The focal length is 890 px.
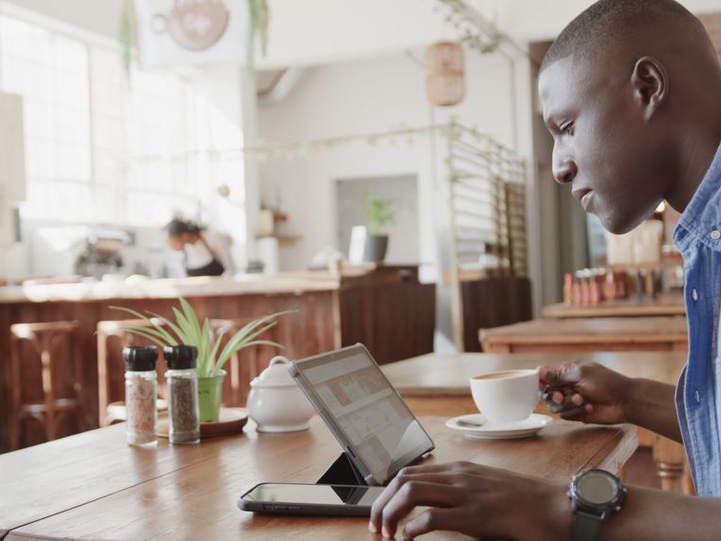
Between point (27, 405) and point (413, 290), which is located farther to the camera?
point (413, 290)

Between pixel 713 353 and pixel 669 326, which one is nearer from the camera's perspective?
pixel 713 353

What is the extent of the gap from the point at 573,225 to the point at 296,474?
10820mm

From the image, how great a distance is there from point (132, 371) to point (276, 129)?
1048 centimetres

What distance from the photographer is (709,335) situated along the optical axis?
1010mm

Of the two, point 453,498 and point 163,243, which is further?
point 163,243

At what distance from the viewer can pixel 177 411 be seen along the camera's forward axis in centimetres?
154

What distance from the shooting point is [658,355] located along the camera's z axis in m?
2.59

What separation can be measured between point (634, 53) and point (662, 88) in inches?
2.3

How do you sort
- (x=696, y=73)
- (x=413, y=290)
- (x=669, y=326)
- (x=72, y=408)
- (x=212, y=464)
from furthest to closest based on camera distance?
(x=413, y=290) → (x=72, y=408) → (x=669, y=326) → (x=212, y=464) → (x=696, y=73)

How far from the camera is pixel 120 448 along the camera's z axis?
5.00ft

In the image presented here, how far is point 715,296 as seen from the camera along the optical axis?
3.26 feet

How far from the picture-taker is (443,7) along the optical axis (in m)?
8.35

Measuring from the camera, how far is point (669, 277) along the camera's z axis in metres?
8.31

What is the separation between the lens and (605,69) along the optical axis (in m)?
1.06

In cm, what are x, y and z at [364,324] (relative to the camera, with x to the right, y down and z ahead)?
(3, 35, 585)

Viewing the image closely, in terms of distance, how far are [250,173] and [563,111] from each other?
9115 mm

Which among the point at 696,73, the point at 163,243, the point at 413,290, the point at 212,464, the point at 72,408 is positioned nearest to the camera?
the point at 696,73

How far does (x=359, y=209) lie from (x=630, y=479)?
788 cm

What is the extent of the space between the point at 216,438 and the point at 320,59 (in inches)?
309

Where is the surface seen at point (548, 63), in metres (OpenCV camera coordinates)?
(0.25, -0.27, 1.16)

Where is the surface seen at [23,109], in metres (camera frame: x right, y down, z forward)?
(-2.60, -1.24, 6.87)

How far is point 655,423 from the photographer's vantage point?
57.1 inches
